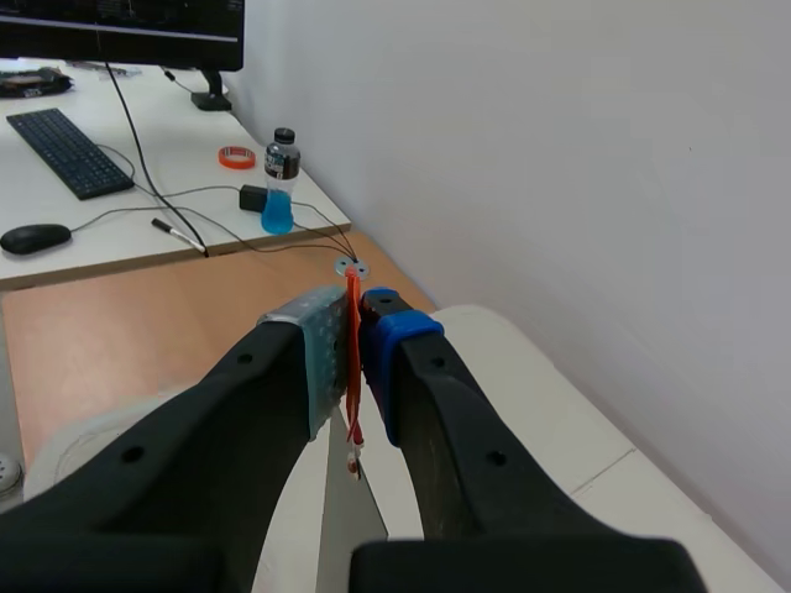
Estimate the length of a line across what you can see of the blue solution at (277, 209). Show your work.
Physical span ≈ 9.3 cm
Edges: (277, 190), (277, 234)
Apparent span = 234 - 190 = 44 px
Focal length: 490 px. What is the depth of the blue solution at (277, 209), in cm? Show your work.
Depth = focal length · physical span / apparent span = 490 · 9.3 / 44 = 103.6 cm
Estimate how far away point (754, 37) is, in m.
0.488
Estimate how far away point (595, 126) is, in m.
0.643
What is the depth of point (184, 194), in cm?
107.4
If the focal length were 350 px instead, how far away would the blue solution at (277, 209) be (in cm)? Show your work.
Depth = focal length · physical span / apparent span = 350 · 9.3 / 44 = 74.0 cm
